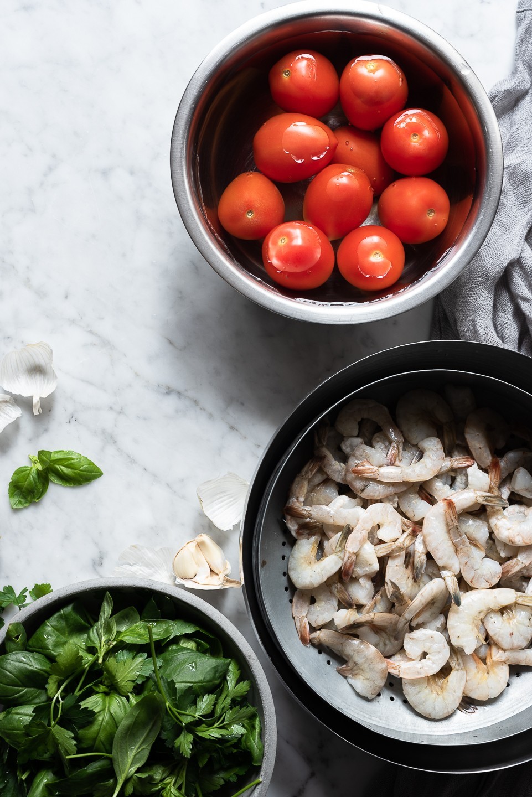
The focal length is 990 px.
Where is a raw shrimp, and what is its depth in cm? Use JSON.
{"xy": [407, 470], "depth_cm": 63.9}
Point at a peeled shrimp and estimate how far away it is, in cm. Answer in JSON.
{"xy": [472, 556], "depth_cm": 63.9}
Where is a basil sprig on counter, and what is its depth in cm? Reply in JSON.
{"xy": [48, 472], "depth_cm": 69.8}
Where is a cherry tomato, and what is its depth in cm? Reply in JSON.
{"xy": [293, 146], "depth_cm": 62.7}
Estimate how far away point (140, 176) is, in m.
0.702
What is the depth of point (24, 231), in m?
0.703
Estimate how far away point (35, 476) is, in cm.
69.5
